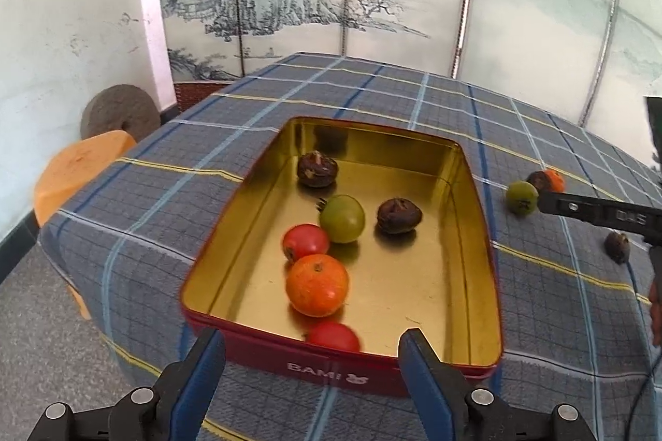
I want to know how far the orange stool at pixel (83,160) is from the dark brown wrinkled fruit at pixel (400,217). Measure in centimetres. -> 82.5 centimetres.
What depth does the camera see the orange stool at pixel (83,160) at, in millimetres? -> 667 millimetres.
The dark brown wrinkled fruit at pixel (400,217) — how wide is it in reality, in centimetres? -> 3.8 centimetres.
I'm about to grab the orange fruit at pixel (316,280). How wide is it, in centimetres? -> 3.8 centimetres.
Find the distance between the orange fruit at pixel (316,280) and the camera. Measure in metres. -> 0.187 metres.
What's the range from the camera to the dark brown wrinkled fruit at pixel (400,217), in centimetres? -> 24.3 centimetres.
